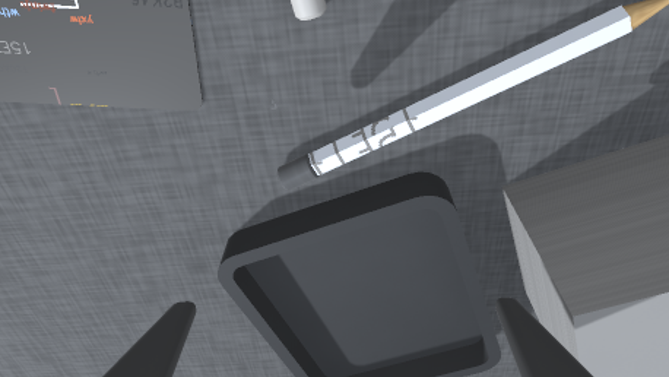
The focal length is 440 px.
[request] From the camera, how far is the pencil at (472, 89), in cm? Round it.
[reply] 12 centimetres
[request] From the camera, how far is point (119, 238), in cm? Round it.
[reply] 16 centimetres
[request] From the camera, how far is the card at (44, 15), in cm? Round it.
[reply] 12 centimetres
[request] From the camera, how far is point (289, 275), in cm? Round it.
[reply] 16 centimetres
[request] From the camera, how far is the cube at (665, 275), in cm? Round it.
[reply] 10 centimetres
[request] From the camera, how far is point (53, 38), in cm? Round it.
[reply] 12 centimetres
